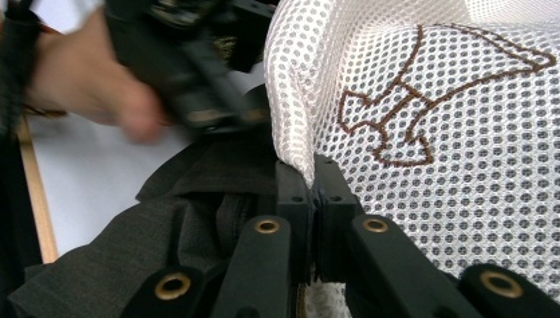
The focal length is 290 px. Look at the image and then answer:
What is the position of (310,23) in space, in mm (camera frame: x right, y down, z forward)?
(11, -51, 108)

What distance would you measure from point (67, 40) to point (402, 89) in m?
0.183

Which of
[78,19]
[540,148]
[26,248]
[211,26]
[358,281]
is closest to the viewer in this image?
[358,281]

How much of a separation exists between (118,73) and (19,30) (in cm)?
6.6

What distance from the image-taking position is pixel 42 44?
0.550 feet

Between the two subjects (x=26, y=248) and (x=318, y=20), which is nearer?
(x=318, y=20)

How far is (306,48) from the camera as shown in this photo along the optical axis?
4.17 inches

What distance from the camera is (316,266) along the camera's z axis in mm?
82

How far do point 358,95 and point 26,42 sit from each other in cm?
18.4

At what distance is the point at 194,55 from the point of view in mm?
131

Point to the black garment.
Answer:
[164, 232]

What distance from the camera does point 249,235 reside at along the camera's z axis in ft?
0.215

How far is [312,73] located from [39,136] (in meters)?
0.247

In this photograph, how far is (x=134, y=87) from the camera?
14.0cm

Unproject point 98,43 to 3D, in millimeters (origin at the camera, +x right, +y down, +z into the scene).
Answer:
(-93, -59, 147)

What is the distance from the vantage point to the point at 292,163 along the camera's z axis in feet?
0.310

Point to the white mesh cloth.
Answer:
(432, 98)

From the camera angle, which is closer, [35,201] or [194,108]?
[194,108]

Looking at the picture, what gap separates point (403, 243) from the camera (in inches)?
2.42
